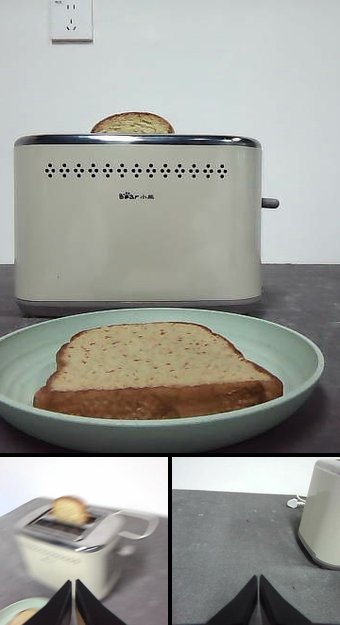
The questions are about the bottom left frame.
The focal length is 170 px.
Q1. How far into the scene is the spot at (138, 459), counting from the camera? I need it in mm. Reply in plain English.
A1. Estimated at 642 mm.

Q2. Estimate depth: the toaster at pixel (70, 554). I need it in mm. Reply in plain English.
A2. Somewhere near 346 mm.

Q3. Tell me how far into the scene the plate at pixel (4, 619) sits, measured from the camera. I need it in mm. Reply in plain English.
A3. Somewhere near 416 mm.

Q4. i need the depth for the spot at (53, 478)
I need it in mm. Reply in plain English.
A4. Somewhere near 871 mm.

Q5. What's the camera's distance to the spot at (65, 589)? I need it in mm. Reply in plain English.
A5. 103 mm.

